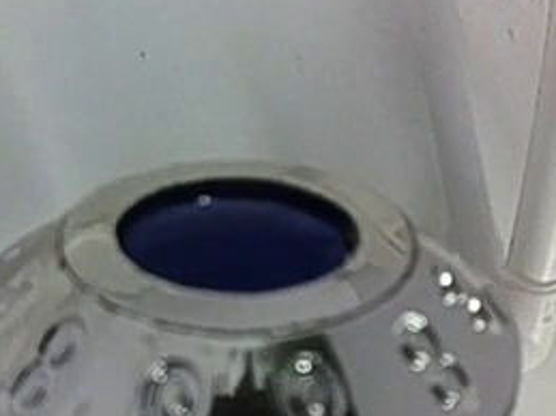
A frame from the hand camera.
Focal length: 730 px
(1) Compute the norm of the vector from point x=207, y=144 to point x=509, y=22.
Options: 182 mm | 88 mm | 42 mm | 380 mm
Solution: 182 mm
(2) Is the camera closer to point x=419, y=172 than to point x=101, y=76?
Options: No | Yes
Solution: No
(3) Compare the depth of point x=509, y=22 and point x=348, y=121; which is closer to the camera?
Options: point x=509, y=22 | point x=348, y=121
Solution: point x=348, y=121
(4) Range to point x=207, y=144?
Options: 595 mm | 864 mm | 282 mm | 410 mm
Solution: 282 mm
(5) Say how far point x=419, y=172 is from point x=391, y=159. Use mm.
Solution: 16 mm
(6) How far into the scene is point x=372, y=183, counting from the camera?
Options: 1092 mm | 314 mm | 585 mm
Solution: 314 mm
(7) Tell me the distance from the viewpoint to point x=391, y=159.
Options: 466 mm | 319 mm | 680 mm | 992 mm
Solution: 319 mm
